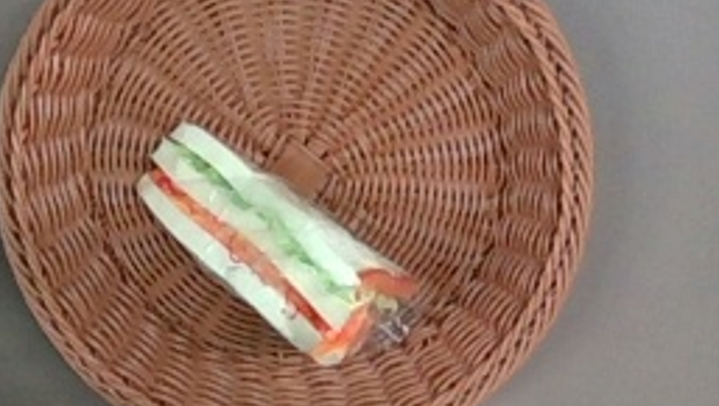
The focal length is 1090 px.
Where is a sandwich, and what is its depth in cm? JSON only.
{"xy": [328, 292], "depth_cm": 48.0}
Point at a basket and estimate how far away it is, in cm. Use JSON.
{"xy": [328, 21], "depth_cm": 54.8}
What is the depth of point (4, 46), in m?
0.565
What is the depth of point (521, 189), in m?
0.564
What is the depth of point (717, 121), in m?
0.580
